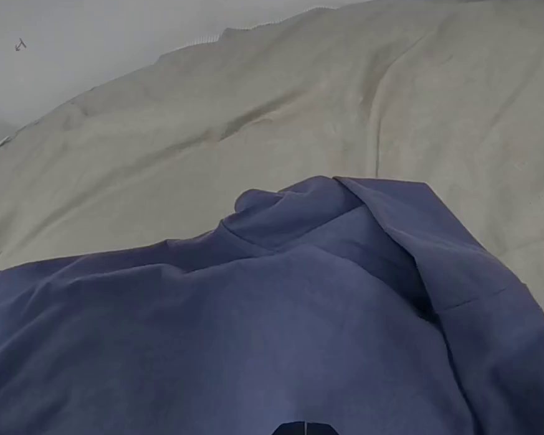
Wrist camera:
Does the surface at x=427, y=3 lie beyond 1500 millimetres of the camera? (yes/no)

no

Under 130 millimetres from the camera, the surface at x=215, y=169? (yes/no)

no

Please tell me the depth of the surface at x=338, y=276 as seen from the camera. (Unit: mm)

153 millimetres

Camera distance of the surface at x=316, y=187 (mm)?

200 millimetres

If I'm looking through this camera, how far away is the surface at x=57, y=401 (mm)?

186 millimetres

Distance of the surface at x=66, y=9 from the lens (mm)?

815 millimetres

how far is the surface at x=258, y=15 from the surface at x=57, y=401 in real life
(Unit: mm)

900 millimetres

